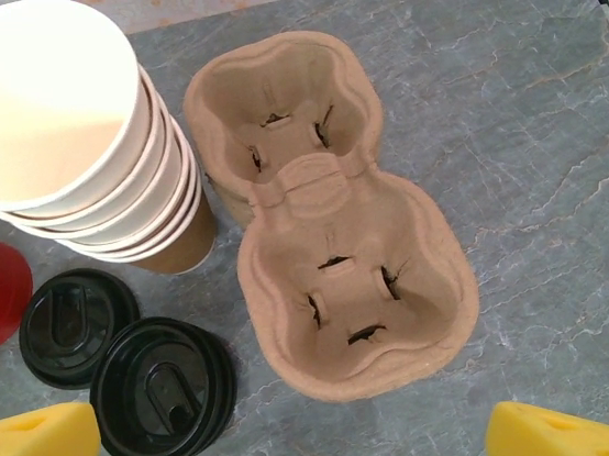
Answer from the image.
If image x increased to the left instead, would the x of the brown pulp cup carrier minus the x of the black lid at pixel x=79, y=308 be positive or negative?
A) negative
B) positive
Answer: A) negative
If the box drawn around the brown pulp cup carrier is expanded until it covers the black lid too, which vertical edge of the box stays where it was, the left or right one?
A) left
B) right
Answer: B) right
